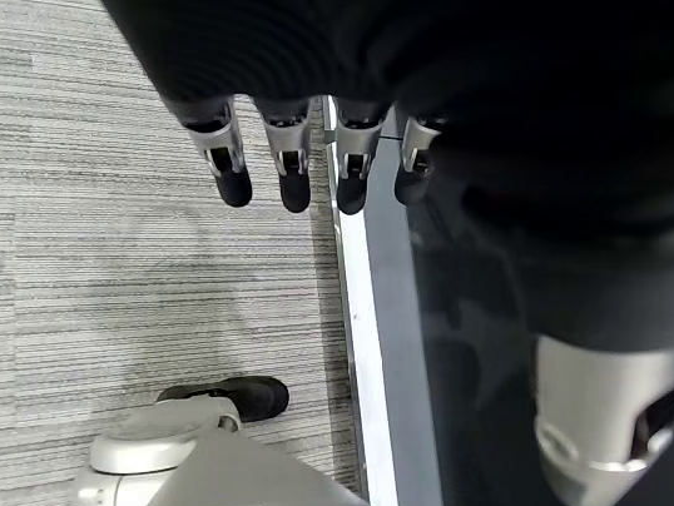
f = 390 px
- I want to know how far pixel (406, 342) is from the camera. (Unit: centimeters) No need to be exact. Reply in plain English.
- Pixel (406, 342) sits 54 cm from the camera.
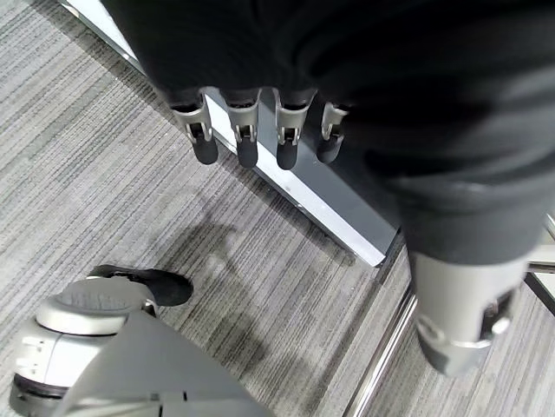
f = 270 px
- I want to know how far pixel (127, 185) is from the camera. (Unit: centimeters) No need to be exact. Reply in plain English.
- Pixel (127, 185) sits 55 cm from the camera.
